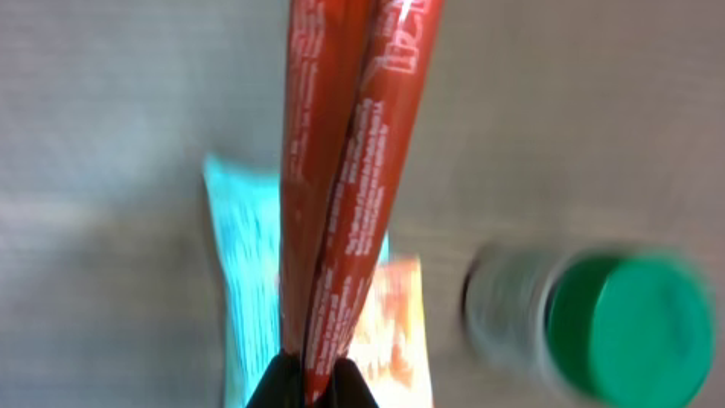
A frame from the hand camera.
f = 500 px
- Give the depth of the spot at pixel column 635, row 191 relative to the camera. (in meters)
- I'd estimate 0.311 meters.
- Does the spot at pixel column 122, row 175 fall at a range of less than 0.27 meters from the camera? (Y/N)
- Y
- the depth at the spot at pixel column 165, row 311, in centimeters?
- The spot at pixel column 165, row 311 sits about 20.8 centimeters away.
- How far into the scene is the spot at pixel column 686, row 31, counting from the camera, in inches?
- Around 13.0 inches.
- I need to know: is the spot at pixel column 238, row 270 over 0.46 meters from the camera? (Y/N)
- N
